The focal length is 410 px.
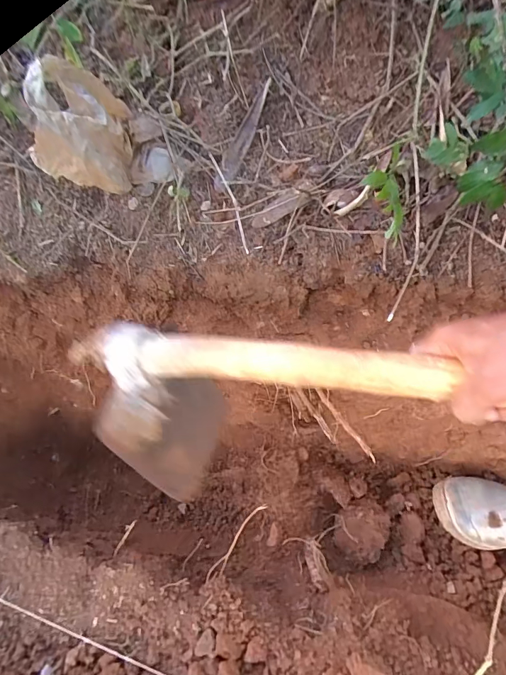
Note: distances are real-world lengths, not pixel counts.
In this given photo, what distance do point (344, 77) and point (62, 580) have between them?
764mm

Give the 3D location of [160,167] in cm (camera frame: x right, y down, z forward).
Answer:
(-12.1, -22.3, 53.9)

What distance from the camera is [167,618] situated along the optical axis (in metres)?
0.515

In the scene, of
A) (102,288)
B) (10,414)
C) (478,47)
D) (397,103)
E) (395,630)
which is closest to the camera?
(478,47)

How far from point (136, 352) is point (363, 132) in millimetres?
398

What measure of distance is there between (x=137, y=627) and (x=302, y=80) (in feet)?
2.429

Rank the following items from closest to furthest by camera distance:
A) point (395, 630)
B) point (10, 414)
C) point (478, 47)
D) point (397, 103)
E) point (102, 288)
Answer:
1. point (478, 47)
2. point (395, 630)
3. point (397, 103)
4. point (102, 288)
5. point (10, 414)

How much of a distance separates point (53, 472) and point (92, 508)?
112 millimetres

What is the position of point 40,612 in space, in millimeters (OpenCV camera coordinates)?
(-274, 355, 529)

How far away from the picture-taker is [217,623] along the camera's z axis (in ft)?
1.638

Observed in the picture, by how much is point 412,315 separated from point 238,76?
15.62 inches

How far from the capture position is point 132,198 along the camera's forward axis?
0.554 meters

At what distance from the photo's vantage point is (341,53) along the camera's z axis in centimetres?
55.1

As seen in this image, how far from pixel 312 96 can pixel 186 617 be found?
2.276ft

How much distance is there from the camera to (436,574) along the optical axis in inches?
23.42

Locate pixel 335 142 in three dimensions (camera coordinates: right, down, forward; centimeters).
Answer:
(10.8, -25.4, 53.7)

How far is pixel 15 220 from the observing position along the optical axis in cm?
59.9

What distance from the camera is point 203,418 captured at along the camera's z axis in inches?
25.76

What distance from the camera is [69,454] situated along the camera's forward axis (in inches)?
32.22

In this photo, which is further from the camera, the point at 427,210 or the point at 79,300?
the point at 79,300

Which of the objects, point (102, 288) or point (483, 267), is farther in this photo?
point (102, 288)

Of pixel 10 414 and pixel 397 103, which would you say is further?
pixel 10 414

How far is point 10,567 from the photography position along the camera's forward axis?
21.68 inches
